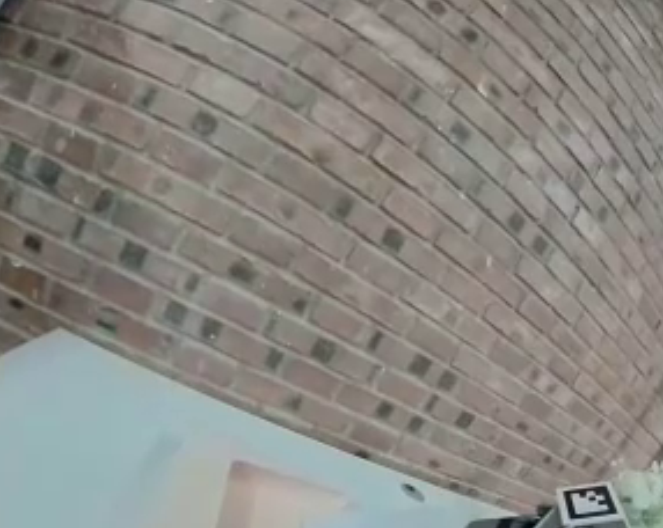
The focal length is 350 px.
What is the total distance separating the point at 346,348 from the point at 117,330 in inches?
16.08

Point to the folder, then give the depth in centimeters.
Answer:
(242, 510), 34.2 centimeters

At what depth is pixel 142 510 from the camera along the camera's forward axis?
0.288 meters

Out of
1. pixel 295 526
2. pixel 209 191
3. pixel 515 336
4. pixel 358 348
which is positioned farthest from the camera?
pixel 515 336

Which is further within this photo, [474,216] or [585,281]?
[585,281]

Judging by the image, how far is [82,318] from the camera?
1.834 feet

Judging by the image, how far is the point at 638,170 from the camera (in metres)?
0.723

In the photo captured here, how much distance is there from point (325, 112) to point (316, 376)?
1.518ft

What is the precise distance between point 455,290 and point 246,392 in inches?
17.53

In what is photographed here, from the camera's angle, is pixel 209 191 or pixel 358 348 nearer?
pixel 209 191

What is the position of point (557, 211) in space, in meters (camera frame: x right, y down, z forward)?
(0.478, -0.140, 0.691)

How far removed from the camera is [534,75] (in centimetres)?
66.3

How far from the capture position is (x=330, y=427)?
2.101ft

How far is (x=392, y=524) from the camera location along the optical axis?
442 millimetres

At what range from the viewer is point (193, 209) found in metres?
0.586

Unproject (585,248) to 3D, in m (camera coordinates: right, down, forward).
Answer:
(0.578, -0.070, 0.709)

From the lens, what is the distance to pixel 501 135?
66.0cm

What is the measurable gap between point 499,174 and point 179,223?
0.583 metres
